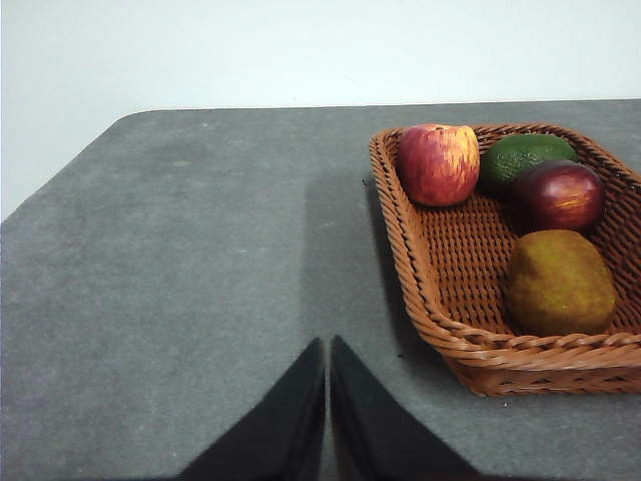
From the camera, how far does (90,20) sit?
2.069 feet

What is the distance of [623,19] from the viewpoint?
66.5 cm

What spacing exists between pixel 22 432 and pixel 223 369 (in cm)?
10.6

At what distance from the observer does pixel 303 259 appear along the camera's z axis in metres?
0.366

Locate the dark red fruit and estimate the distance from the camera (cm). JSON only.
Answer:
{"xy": [558, 195], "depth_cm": 33.1}

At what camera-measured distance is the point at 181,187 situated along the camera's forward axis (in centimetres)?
47.9

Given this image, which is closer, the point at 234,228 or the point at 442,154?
the point at 442,154

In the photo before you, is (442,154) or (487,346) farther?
(442,154)

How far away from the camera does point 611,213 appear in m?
0.342

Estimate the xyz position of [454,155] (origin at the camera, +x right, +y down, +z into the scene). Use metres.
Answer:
(0.102, -0.069, 0.369)

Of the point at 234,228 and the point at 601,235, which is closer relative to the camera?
the point at 601,235

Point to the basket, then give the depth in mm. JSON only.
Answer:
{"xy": [441, 261], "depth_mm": 343}

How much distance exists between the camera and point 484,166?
405 millimetres

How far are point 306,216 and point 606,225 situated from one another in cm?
24.2

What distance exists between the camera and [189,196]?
460 mm

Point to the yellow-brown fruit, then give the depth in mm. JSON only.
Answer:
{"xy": [560, 282], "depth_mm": 250}

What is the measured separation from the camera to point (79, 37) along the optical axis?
641mm

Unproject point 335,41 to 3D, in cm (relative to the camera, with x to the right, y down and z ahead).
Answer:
(1.0, -29.0, 66.2)

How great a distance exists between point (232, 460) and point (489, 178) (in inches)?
14.88

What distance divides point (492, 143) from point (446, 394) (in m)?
0.266
